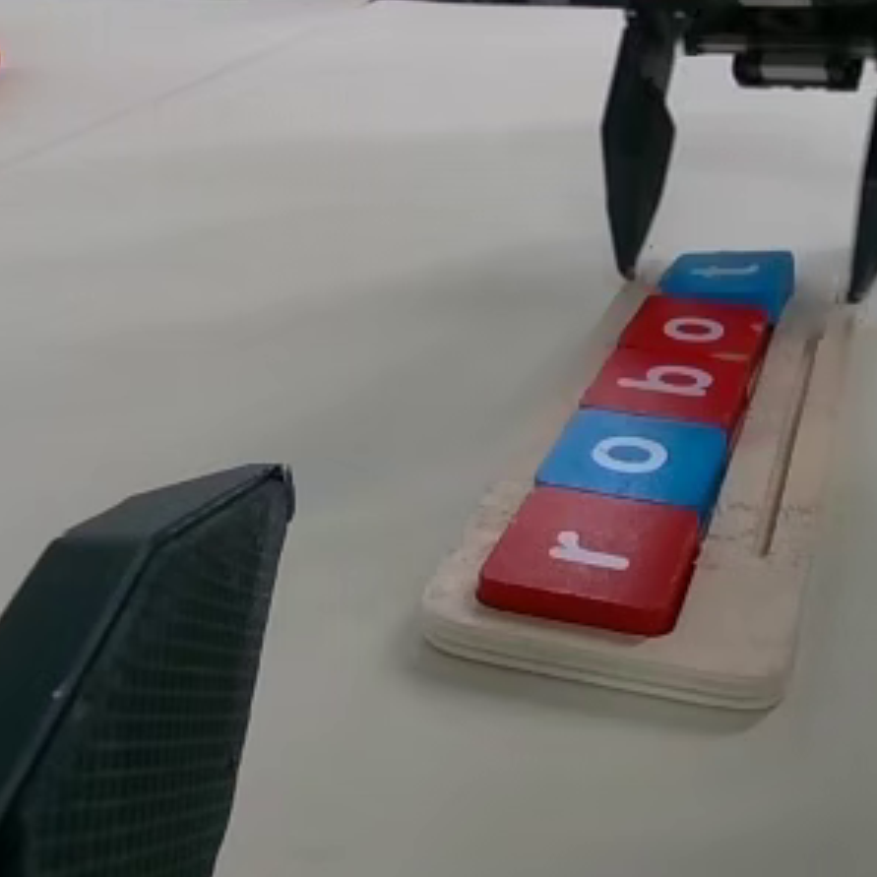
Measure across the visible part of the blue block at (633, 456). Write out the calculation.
True size ~ 3.2 cm
Endpoints: (560, 441), (722, 475)
Size in pixels = sqrt((722 - 560)**2 + (475 - 441)**2) = 166 px
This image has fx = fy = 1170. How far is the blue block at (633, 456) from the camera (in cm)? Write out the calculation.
Depth = focal length * true size / size in pixels = 1170 * 3.2 / 166 = 22.6 cm
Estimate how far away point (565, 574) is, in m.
0.186
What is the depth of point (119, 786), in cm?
6.7
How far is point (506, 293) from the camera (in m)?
0.315
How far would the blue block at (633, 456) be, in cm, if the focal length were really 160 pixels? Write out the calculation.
Depth = focal length * true size / size in pixels = 160 * 3.2 / 166 = 3.1 cm
